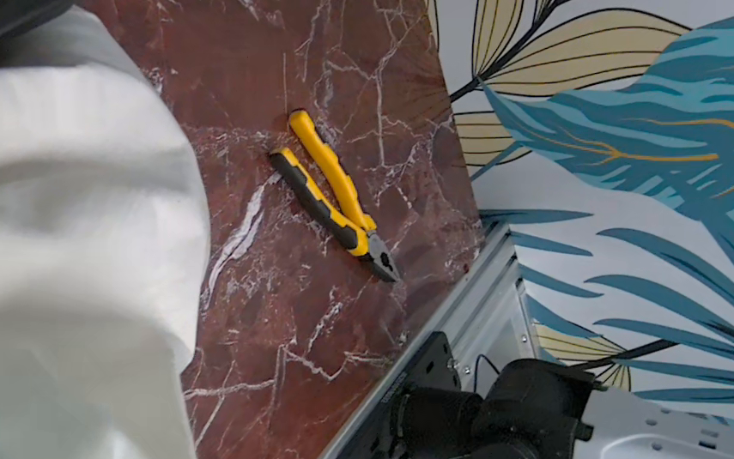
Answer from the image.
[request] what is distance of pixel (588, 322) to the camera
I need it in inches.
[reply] ~32.0 in
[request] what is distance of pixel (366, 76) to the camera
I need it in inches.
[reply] ~22.2 in
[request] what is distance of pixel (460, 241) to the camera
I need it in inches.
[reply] ~27.6 in
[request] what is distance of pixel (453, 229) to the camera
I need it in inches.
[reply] ~27.1 in
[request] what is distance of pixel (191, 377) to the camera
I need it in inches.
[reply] ~14.1 in
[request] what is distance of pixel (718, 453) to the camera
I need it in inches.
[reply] ~16.7 in
